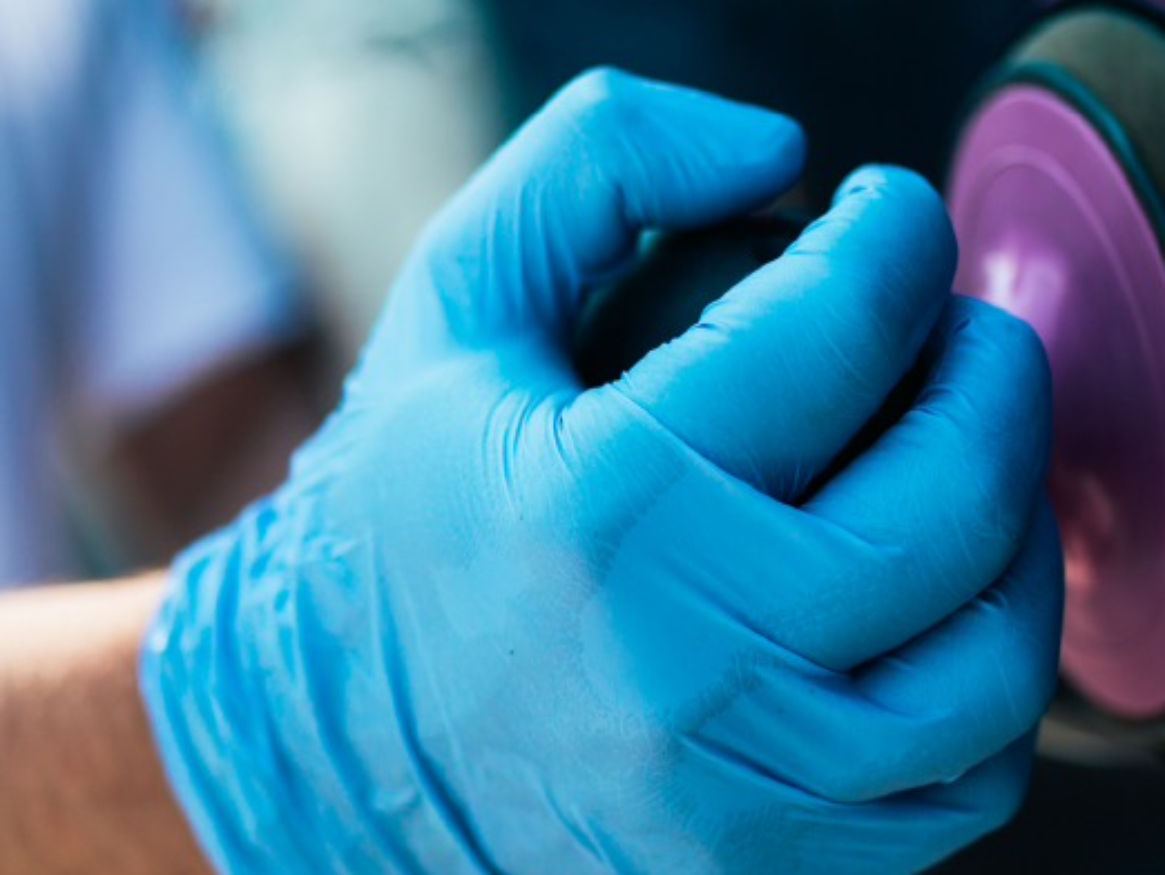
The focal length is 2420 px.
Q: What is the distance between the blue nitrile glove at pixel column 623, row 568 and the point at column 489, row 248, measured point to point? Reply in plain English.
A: Roughly 78 millimetres in a straight line.
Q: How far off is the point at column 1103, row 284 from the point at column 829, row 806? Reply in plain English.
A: They're about 100 millimetres apart.
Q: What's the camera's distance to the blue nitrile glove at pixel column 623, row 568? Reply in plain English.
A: 367 millimetres.
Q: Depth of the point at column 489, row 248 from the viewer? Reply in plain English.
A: About 415 millimetres from the camera.
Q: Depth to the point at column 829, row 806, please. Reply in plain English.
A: About 379 millimetres from the camera.
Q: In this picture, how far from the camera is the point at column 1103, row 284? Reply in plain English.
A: About 405 millimetres.
